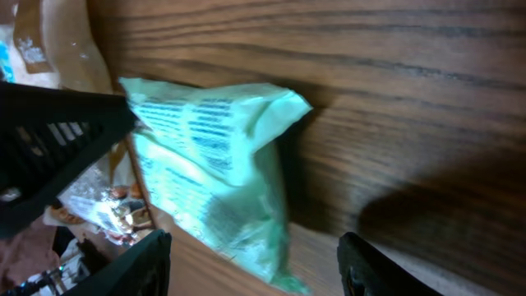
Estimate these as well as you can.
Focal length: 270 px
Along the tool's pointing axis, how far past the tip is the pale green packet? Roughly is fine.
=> 17mm
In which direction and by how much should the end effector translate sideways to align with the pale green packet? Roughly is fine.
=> left 19mm
